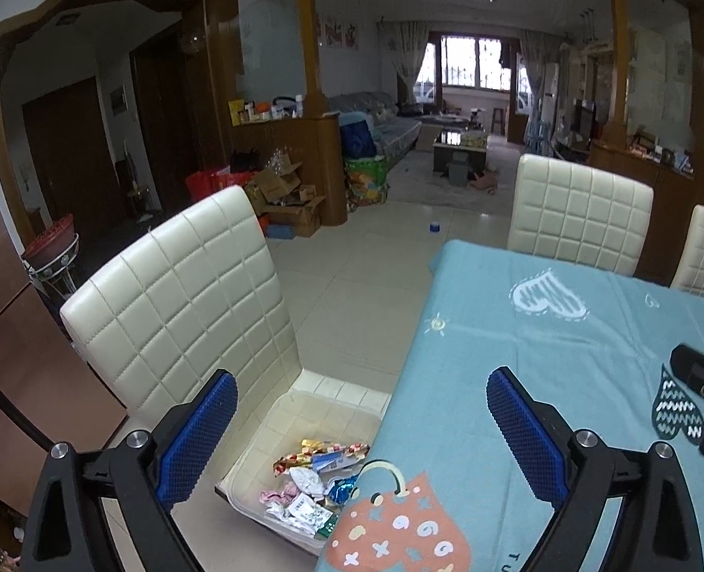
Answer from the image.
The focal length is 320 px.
Query: I want to know how far the spot at column 557, row 123 is from the camera. Use metres. Digits only.
Result: 3.78
Query: distance camera the spot at column 511, row 98
Use metres. Digits only.
Result: 4.54
Query: Which has the larger distance to the camera, the spot at column 159, row 390 or the spot at column 402, row 109?
Result: spot at column 402, row 109
Query: Give the depth of the spot at column 420, row 189 relative to the camera. Use metres. Digits only.
Result: 3.00
Query: The spot at column 511, row 98 and the spot at column 402, row 109: distance in metres? Digits only.
Result: 2.08
Query: How far apart are the spot at column 159, row 390 and the spot at column 420, row 189 in real space, point to point in metres? Digits only.
Result: 2.99
